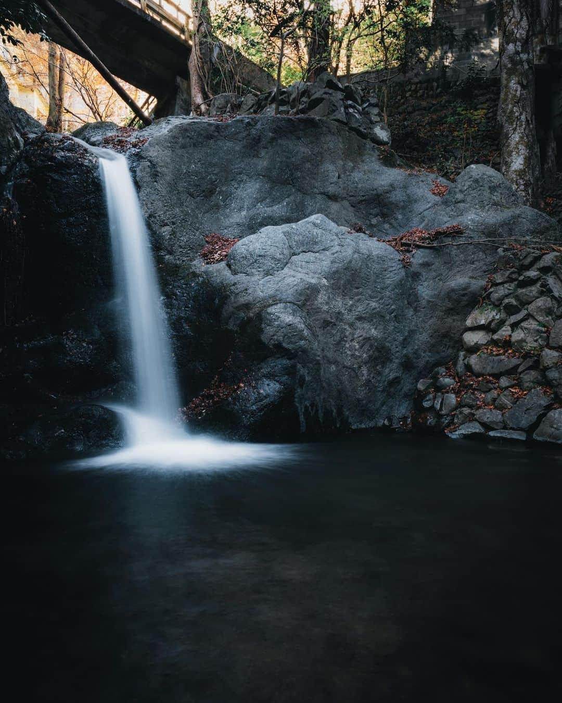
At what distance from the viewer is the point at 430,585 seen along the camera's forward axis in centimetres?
289

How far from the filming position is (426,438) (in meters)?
7.61

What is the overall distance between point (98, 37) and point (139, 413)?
1508 centimetres

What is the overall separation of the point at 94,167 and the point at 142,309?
2.69 m

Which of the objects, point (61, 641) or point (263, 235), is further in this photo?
point (263, 235)

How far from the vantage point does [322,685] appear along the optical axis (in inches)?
79.9

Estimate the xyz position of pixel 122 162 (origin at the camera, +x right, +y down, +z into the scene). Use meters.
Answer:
(-2.95, -3.50, 9.34)

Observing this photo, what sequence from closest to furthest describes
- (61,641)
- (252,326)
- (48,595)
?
1. (61,641)
2. (48,595)
3. (252,326)

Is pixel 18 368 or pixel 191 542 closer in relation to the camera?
pixel 191 542

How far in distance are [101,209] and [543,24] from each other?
15563 mm

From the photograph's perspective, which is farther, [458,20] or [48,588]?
[458,20]

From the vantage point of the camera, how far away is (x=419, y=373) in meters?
8.62

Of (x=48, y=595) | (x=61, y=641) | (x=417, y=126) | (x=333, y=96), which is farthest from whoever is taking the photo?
(x=417, y=126)

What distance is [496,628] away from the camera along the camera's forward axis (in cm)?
244

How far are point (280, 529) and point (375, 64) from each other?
19092 millimetres

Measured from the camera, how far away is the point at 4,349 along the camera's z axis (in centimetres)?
745

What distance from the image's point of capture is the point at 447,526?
3.87 m

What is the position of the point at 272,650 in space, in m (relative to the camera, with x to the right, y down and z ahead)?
(-0.04, 1.34, 2.26)

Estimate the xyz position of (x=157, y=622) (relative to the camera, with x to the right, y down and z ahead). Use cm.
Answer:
(-62, 135, 252)

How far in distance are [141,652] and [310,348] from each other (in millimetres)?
5254

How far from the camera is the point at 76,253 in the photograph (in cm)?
850

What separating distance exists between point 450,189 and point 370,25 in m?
8.87

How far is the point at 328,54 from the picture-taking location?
50.2ft
